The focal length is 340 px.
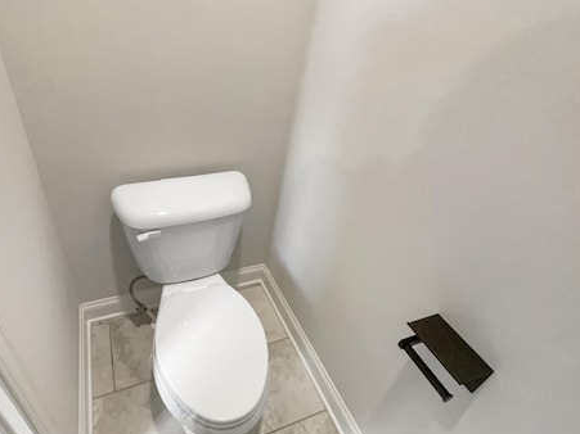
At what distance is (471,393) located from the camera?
77 cm

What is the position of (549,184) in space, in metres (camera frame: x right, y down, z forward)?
(0.38, -0.05, 0.57)

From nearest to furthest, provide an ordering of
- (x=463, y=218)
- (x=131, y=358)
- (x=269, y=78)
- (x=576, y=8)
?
1. (x=576, y=8)
2. (x=463, y=218)
3. (x=269, y=78)
4. (x=131, y=358)

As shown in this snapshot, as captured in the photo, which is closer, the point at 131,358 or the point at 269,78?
the point at 269,78

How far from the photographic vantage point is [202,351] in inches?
37.3

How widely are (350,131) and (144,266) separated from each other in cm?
77

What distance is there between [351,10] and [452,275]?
0.65 meters

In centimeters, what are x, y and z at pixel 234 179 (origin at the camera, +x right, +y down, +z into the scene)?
(-19, -13, 111)

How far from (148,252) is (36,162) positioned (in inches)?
15.9

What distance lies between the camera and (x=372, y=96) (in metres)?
0.85

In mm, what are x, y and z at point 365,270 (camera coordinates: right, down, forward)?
(198, 144, 987)

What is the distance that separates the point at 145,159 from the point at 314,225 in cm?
59

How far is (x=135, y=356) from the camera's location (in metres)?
1.30

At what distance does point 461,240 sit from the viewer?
717 millimetres

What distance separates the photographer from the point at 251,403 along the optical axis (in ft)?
2.90

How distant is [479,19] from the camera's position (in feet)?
1.99

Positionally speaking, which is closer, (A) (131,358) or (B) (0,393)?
(B) (0,393)

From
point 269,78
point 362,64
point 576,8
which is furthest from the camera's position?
point 269,78

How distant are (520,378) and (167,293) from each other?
0.92 metres

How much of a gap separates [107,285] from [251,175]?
71 centimetres

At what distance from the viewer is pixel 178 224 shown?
991 mm

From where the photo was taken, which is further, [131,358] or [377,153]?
[131,358]

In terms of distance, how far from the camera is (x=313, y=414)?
128cm
